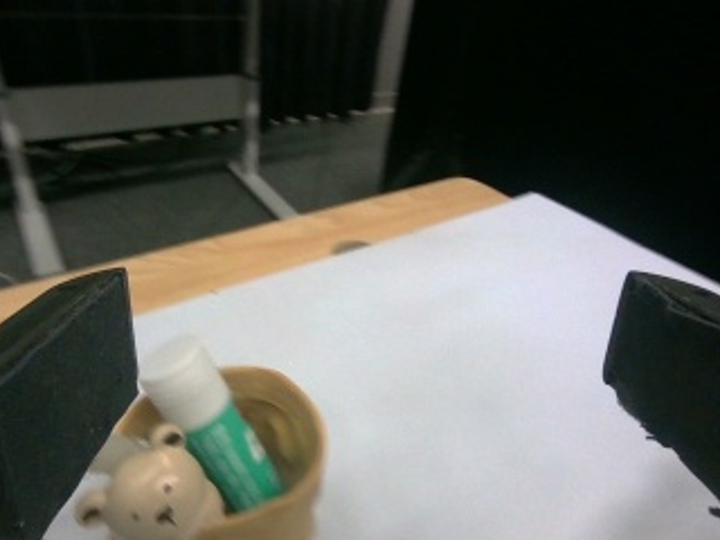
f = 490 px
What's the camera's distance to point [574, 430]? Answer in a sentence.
It's 1.0 ft away.

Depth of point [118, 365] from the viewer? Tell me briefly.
Looks like 0.3 ft.

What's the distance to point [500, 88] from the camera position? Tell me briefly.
Looks like 4.3 ft.

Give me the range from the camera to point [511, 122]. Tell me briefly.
4.3 ft or so.

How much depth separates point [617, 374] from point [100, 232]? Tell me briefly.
Roughly 4.4 ft farther from the camera.

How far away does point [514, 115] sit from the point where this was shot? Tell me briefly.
About 4.2 ft from the camera.

